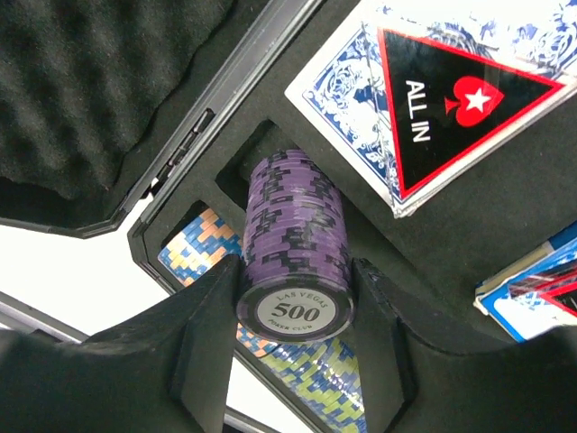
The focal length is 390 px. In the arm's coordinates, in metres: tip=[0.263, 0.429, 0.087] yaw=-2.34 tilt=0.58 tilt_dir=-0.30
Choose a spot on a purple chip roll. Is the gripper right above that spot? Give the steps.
Purple chip roll: at (294, 297)
Spot straight below the gripper: (295, 263)
Gap right in the image ≈ 0.007 m
Gap up in the image ≈ 0.001 m
Image right, in the arm's axes = (cos(yaw), sin(yaw)) = (cos(-2.34), sin(-2.34)) = (-0.696, -0.718)
Image up, in the arm's axes = (-sin(yaw), cos(yaw)) = (0.718, -0.696)
Move = gap right × image right + gap up × image up = 0.007 × (-0.696, -0.718) + 0.001 × (0.718, -0.696) = (-0.004, -0.006) m
Goal = tip + move = (0.263, 0.429) + (-0.004, -0.006) = (0.259, 0.423) m
Distance to move = √((-0.004)² + (-0.006)²) = 0.007 m
Lined up (within 0.02 m)? 0.007 < 0.02, so yes
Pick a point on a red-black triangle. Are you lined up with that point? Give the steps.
Red-black triangle: at (426, 65)
Spot straight below the gripper: (295, 263)
Gap right in the image ≈ 0.040 m
Gap up in the image ≈ 0.071 m
Image right, in the arm's axes = (cos(yaw), sin(yaw)) = (cos(-2.34), sin(-2.34)) = (-0.696, -0.718)
Image up, in the arm's axes = (-sin(yaw), cos(yaw)) = (0.718, -0.696)
Move = gap right × image right + gap up × image up = 0.040 × (-0.696, -0.718) + 0.071 × (0.718, -0.696) = (0.023, -0.078) m
Goal = tip + move = (0.263, 0.429) + (0.023, -0.078) = (0.286, 0.351) m
Distance to move = √(0.023² + (-0.078)²) = 0.081 m
Lined up (within 0.02 m)? 0.081 ≥ 0.02, so no
